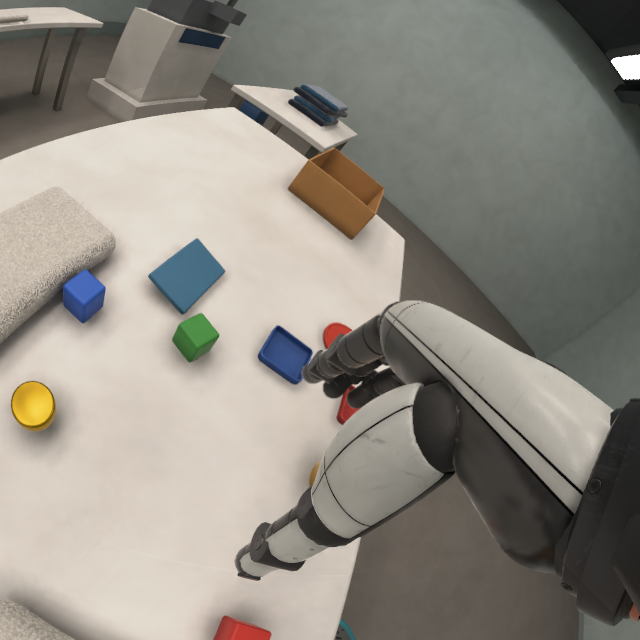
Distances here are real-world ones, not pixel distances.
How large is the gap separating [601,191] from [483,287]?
9.391ft

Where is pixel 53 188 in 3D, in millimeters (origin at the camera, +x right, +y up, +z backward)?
(-475, 234, -408)

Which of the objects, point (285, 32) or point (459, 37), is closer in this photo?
point (459, 37)

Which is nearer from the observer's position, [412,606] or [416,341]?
[416,341]

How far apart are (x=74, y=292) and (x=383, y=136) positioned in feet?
16.53

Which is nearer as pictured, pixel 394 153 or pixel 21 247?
pixel 21 247

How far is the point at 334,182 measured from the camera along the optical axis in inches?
37.87

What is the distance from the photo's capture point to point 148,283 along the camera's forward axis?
504 mm

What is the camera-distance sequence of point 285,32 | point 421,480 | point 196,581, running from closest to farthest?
point 421,480 < point 196,581 < point 285,32

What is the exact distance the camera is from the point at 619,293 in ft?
14.61

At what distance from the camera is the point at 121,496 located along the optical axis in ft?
0.99

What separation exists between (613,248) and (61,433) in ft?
22.68

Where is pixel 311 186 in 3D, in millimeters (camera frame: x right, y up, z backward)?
(-27, 430, -988)

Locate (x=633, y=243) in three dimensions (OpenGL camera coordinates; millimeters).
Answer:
(5725, 1397, -3845)

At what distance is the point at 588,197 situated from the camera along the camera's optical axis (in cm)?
380.4

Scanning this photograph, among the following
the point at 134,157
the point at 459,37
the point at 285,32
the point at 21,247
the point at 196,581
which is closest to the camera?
the point at 196,581

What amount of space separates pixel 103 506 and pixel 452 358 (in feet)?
1.34

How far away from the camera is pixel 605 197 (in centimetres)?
367.1

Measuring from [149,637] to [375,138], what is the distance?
17.584ft

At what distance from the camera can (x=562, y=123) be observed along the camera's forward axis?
3323 mm

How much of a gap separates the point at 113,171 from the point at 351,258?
2.356ft

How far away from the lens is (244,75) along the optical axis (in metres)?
4.18

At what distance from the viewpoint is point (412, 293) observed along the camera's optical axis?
3.31 metres
